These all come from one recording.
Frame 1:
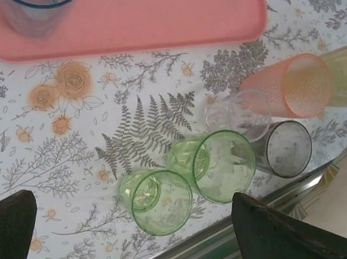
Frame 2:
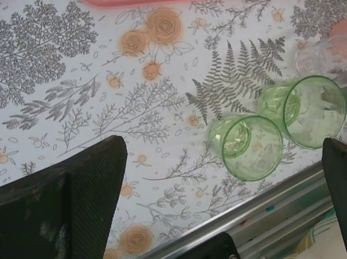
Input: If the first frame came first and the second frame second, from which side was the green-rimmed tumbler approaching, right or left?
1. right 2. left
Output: 2.
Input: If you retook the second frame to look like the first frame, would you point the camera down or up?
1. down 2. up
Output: 2.
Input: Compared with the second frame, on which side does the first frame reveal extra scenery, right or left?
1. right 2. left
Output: 1.
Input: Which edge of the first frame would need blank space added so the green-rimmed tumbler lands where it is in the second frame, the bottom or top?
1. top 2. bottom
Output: 2.
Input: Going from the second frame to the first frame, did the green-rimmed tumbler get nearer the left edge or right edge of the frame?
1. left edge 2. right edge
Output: 1.
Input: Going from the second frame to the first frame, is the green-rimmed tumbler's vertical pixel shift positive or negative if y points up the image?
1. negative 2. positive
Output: 1.
